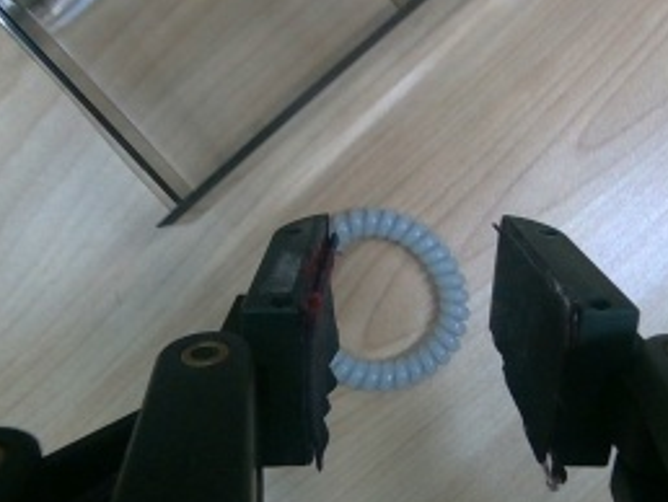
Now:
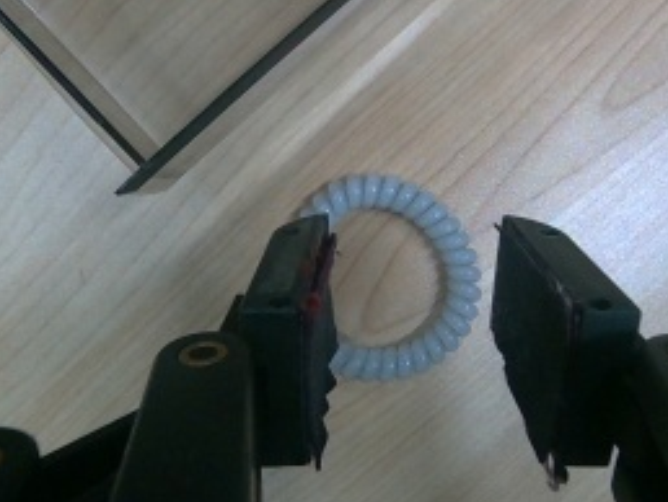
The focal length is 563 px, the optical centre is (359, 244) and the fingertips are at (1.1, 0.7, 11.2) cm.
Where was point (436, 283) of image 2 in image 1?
[429, 304]
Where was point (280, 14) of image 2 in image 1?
[293, 69]
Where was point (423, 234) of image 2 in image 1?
[418, 260]
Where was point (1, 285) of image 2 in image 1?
[47, 305]
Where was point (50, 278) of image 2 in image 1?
[90, 298]
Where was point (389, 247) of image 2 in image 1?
[388, 272]
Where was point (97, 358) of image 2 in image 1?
[128, 369]
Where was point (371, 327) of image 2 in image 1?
[371, 343]
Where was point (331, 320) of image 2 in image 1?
[335, 334]
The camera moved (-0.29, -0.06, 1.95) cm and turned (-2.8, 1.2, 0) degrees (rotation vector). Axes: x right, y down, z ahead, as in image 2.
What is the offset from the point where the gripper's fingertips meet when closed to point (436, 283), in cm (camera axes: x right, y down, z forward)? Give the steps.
Same point in image 1: (429, 304)
Lens distortion: small
Corrected for the turn = (429, 304) rotated by (2.8, -1.2, 0) degrees = (417, 276)
Parallax in x = 417 − 436 = -19 px
Pixels from centre = 417 − 359 = 58 px
Depth = (focal length × move right − pixels from centre × move ahead) ÷ parallax = (563 × (-0.29) − 58 × 1.95) ÷ (-19) = (-163.27 − 113.1) ÷ (-19) = -276.37 ÷ (-19) = 14.5 cm
Right of the camera = (x − centre x) × depth ÷ focal length = (436 − 359) × 14.5 ÷ 563 = 2.0 cm
Down from the camera = (y − centre y) × depth ÷ focal length = (283 − 244) × 14.5 ÷ 563 = 1.0 cm
Offset = (right, down, depth) − fingertips = (2.0, 1.0, 14.5) − (1.1, 0.7, 11.2) = (0.9, 0.3, 3.3) cm
Is that point where the fingertips would close? no
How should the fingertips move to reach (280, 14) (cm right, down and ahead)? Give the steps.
Same point in image 1: (293, 69)
Lens distortion: small, but there's too little parallax to triangulate reliably
Depth by eye ≈ 14.9 cm
Right of the camera = (x − centre x) × depth ÷ focal length = (280 − 359) × 14.9 ÷ 563 = -2.1 cm
Down from the camera = (y − centre y) × depth ÷ focal length = (14 − 244) × 14.9 ÷ 563 = -6.1 cm
Offset = (right, down, depth) − fingertips = (-2.1, -6.1, 14.9) − (1.1, 0.7, 11.2) = (-3.2, -6.8, 3.7) cm
Is that point where the fingertips would close? no
